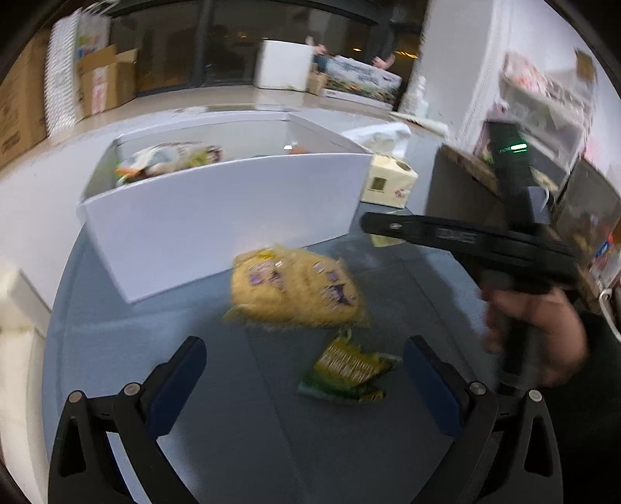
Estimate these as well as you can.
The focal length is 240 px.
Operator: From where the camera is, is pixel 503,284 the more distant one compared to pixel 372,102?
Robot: No.
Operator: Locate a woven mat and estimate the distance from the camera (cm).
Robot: The camera can't see the woven mat from here.
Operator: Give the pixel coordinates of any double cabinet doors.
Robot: I can't see the double cabinet doors here.
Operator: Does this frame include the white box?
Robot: Yes.
